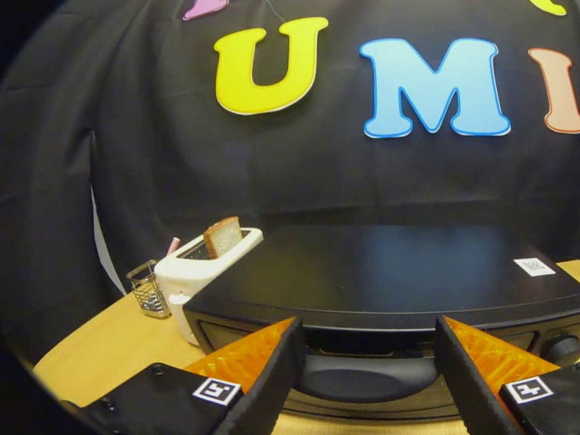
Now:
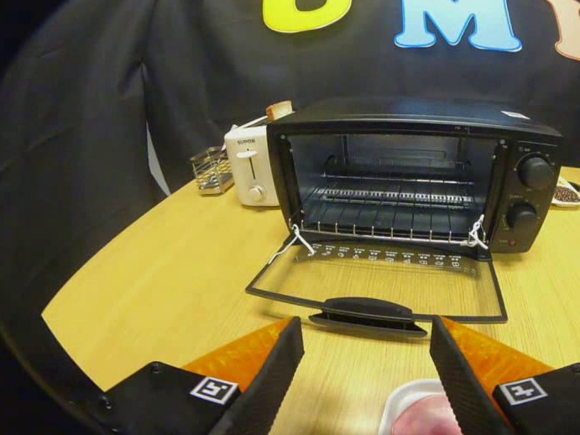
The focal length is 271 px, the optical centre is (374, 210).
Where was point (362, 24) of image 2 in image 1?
[327, 104]
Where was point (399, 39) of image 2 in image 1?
[370, 127]
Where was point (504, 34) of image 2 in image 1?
[490, 112]
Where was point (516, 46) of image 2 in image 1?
[504, 128]
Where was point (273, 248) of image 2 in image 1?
hidden
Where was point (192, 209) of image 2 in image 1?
[138, 328]
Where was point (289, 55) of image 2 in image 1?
[243, 142]
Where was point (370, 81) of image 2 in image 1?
[334, 181]
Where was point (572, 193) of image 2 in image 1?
hidden
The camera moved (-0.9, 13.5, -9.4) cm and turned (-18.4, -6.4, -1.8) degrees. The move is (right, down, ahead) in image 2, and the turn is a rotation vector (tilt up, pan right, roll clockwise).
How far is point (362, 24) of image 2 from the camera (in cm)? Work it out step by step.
Match in image 1: (327, 104)
Lens distortion: too large to triangulate
Depth by eye ~ 55.2 cm
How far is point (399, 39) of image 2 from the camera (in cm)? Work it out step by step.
Match in image 1: (370, 127)
Lens distortion: too large to triangulate
Depth by eye ~ 57.2 cm
